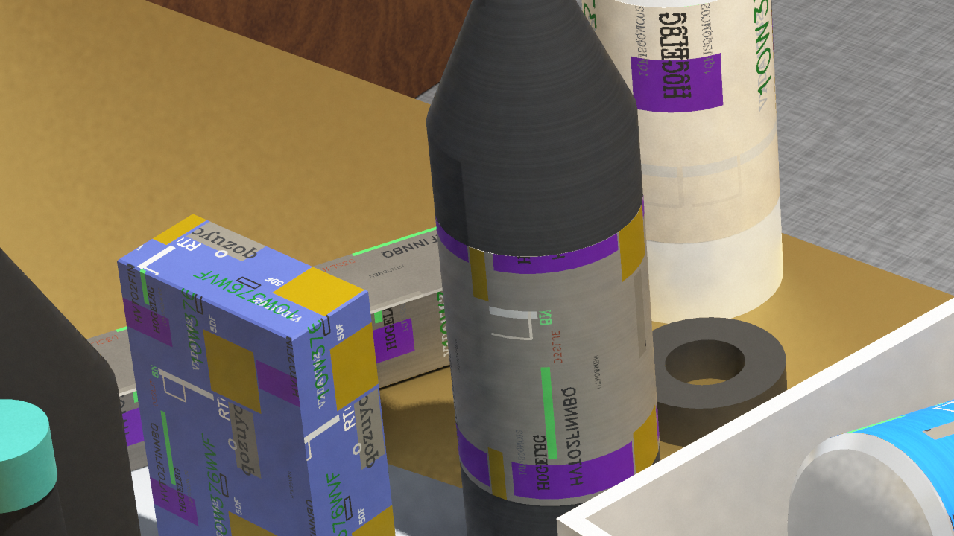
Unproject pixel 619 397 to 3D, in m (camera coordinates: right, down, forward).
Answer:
(0.052, 0.047, 1.458)

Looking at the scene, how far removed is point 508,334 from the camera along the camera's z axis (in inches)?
56.52

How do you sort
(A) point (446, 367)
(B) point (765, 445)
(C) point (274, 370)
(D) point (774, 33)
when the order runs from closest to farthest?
(B) point (765, 445) < (C) point (274, 370) < (A) point (446, 367) < (D) point (774, 33)

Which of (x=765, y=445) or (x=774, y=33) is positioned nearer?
(x=765, y=445)

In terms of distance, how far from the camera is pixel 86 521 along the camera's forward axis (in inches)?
47.38

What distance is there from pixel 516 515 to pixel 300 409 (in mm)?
128

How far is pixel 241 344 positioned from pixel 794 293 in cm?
33.8

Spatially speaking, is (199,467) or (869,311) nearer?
(199,467)

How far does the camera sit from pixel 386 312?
1601 mm

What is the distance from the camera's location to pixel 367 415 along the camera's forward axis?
1417 mm

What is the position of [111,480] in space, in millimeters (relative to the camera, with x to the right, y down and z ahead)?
(-111, 65, 1210)

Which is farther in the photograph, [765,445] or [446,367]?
[446,367]

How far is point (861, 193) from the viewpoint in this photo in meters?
2.961

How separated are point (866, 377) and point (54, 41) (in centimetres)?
67.8

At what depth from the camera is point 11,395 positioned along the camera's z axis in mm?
1180

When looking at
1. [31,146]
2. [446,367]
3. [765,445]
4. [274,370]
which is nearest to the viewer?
[765,445]

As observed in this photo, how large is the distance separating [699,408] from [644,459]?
8.0cm

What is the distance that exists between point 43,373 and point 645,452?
35.6cm

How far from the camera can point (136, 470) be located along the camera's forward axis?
158.4 cm

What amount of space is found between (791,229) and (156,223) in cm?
124.1

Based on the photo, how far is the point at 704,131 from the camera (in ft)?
5.223

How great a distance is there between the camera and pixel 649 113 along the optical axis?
1.590 metres

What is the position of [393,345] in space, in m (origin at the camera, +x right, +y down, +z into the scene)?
(-0.034, 0.031, 1.610)
